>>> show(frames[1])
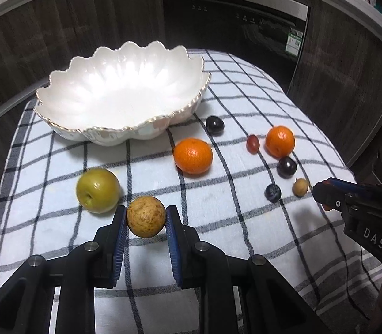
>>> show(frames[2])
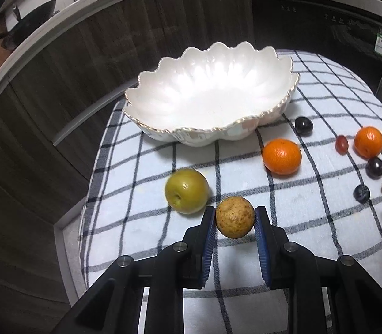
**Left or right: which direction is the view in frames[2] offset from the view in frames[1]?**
left

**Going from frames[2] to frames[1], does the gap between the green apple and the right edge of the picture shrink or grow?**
grow

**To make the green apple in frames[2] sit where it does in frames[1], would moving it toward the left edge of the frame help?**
yes

